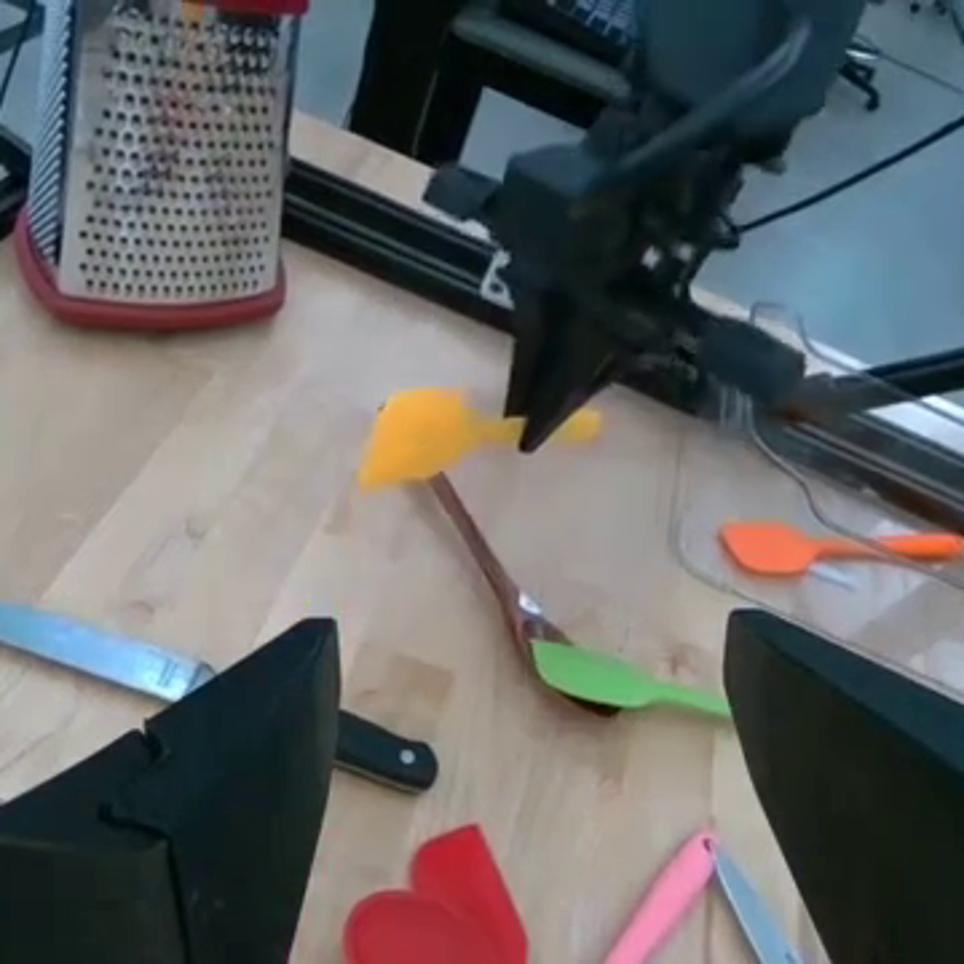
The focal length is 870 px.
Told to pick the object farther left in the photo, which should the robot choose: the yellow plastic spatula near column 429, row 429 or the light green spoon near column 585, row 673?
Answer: The yellow plastic spatula.
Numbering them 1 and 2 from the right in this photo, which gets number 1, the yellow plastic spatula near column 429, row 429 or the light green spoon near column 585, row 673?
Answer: The light green spoon.
